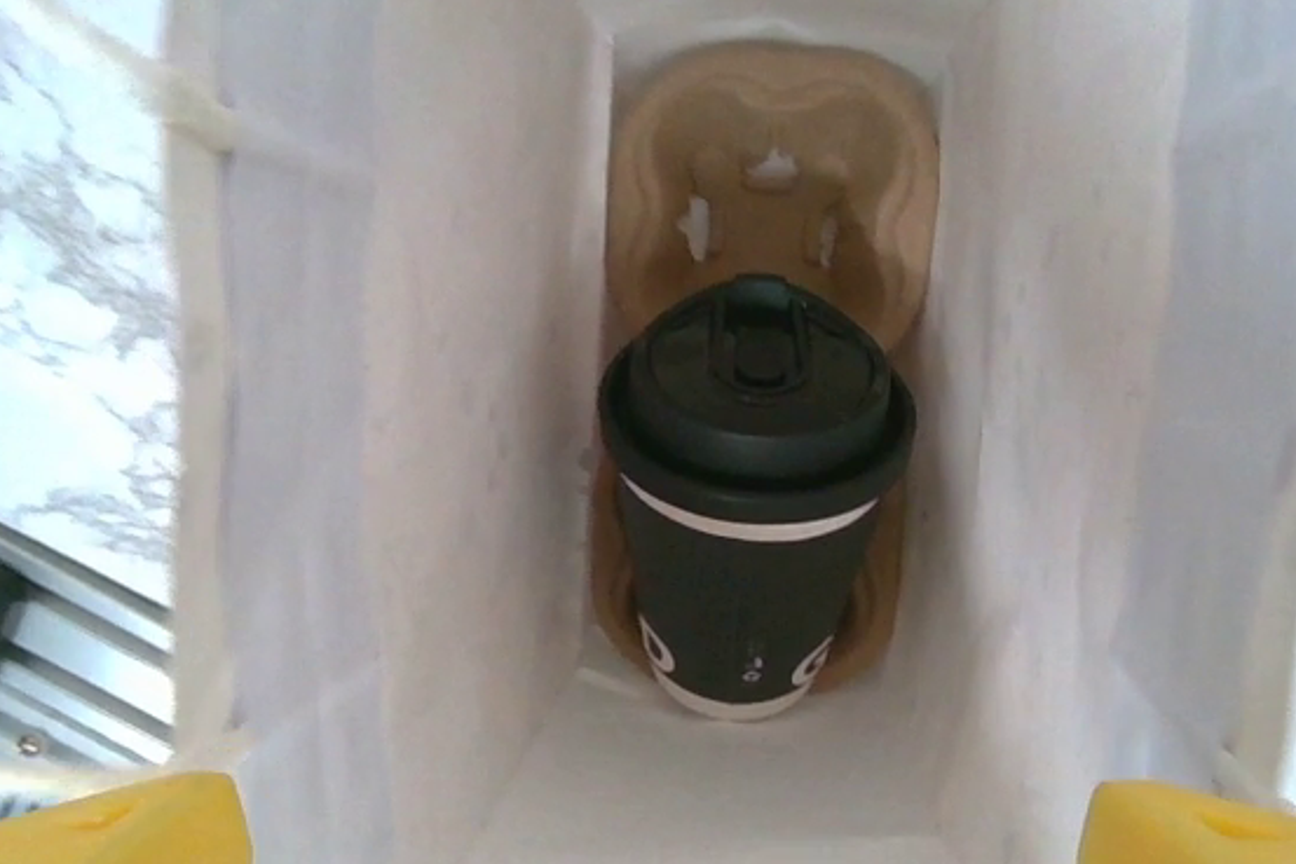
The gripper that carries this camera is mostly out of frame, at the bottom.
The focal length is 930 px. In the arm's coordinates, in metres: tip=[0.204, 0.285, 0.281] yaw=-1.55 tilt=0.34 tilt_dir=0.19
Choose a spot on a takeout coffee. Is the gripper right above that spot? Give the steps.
Takeout coffee: at (741, 579)
Going straight down, the gripper lands at: (703, 554)
Error right in the picture ≈ 0.010 m
Error up in the picture ≈ -0.008 m
Picture right, in the arm's axes = (cos(yaw), sin(yaw)) = (cos(-1.55), sin(-1.55)) = (0.021, -1.000)
Picture up, in the arm's axes = (-sin(yaw), cos(yaw)) = (1.000, 0.021)
Move = error right × picture right + error up × picture up = 0.010 × (0.021, -1.000) + (-0.008) × (1.000, 0.021) = (-0.008, -0.010) m
Goal = tip + move = (0.204, 0.285) + (-0.008, -0.010) = (0.196, 0.275) m
Distance to move = √((-0.008)² + (-0.010)²) = 0.013 m
Lined up (within 0.02 m)? 0.013 < 0.02, so yes
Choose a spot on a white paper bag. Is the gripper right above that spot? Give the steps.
White paper bag: at (378, 368)
Going straight down, the gripper lands at: (703, 554)
Error right in the picture ≈ -0.052 m
Error up in the picture ≈ 0.047 m
Picture right, in the arm's axes = (cos(yaw), sin(yaw)) = (cos(-1.55), sin(-1.55)) = (0.021, -1.000)
Picture up, in the arm's axes = (-sin(yaw), cos(yaw)) = (1.000, 0.021)
Move = error right × picture right + error up × picture up = -0.052 × (0.021, -1.000) + 0.047 × (1.000, 0.021) = (0.046, 0.053) m
Goal = tip + move = (0.204, 0.285) + (0.046, 0.053) = (0.250, 0.338) m
Distance to move = √(0.046² + 0.053²) = 0.070 m
Lined up (within 0.02 m)? 0.070 ≥ 0.02, so no
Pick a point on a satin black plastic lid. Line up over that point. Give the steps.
Satin black plastic lid: at (753, 403)
Going straight down, the gripper lands at: (703, 554)
Error right in the picture ≈ 0.013 m
Error up in the picture ≈ 0.040 m
Picture right, in the arm's axes = (cos(yaw), sin(yaw)) = (cos(-1.55), sin(-1.55)) = (0.021, -1.000)
Picture up, in the arm's axes = (-sin(yaw), cos(yaw)) = (1.000, 0.021)
Move = error right × picture right + error up × picture up = 0.013 × (0.021, -1.000) + 0.040 × (1.000, 0.021) = (0.040, -0.012) m
Goal = tip + move = (0.204, 0.285) + (0.040, -0.012) = (0.244, 0.273) m
Distance to move = √(0.040² + (-0.012)²) = 0.042 m
Lined up to begin with (within 0.02 m)? 0.042 ≥ 0.02, so no
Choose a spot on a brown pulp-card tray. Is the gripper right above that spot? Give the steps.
Brown pulp-card tray: at (776, 158)
Going straight down, the gripper lands at: (703, 554)
Error right in the picture ≈ 0.023 m
Error up in the picture ≈ 0.124 m
Picture right, in the arm's axes = (cos(yaw), sin(yaw)) = (cos(-1.55), sin(-1.55)) = (0.021, -1.000)
Picture up, in the arm's axes = (-sin(yaw), cos(yaw)) = (1.000, 0.021)
Move = error right × picture right + error up × picture up = 0.023 × (0.021, -1.000) + 0.124 × (1.000, 0.021) = (0.124, -0.020) m
Goal = tip + move = (0.204, 0.285) + (0.124, -0.020) = (0.328, 0.265) m
Distance to move = √(0.124² + (-0.020)²) = 0.126 m
Lined up (within 0.02 m)? 0.126 ≥ 0.02, so no
